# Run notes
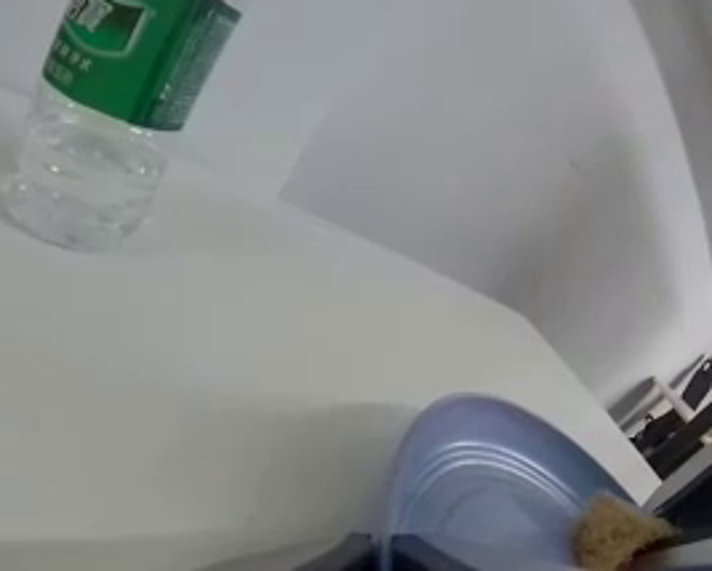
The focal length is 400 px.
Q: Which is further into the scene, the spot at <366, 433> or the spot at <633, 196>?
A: Looks like the spot at <633, 196>.
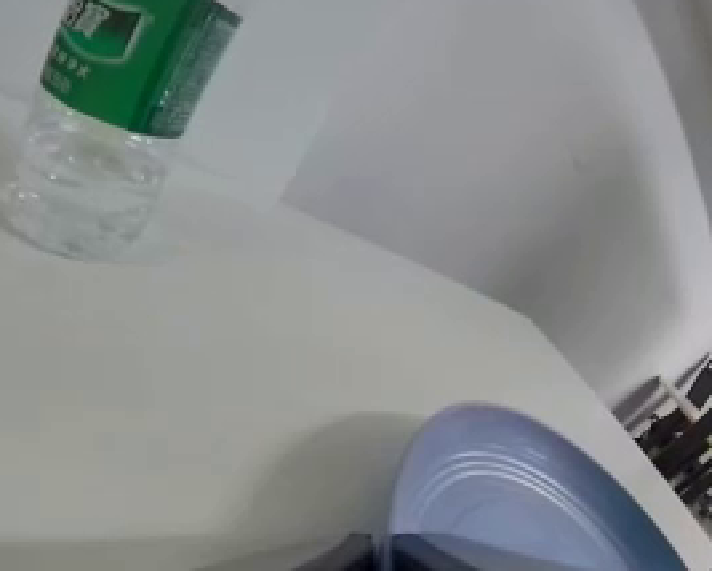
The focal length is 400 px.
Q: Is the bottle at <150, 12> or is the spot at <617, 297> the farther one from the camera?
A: The spot at <617, 297>, I'd say.
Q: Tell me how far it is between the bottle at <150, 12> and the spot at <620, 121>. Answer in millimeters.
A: Estimated: 924 mm.
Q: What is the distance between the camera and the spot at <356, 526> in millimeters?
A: Roughly 135 mm.
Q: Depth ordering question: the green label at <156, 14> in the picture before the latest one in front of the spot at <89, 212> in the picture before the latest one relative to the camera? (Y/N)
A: Y
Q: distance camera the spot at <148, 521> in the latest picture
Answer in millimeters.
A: It's roughly 94 mm from the lens.
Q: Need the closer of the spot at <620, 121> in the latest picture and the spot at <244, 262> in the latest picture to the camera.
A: The spot at <244, 262> in the latest picture sits closer.
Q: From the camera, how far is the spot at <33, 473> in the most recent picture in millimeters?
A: 84 mm or so.
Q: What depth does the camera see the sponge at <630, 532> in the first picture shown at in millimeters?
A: Somewhere near 165 mm.
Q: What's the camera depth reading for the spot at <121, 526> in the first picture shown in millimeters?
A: The spot at <121, 526> in the first picture shown sits about 86 mm away.
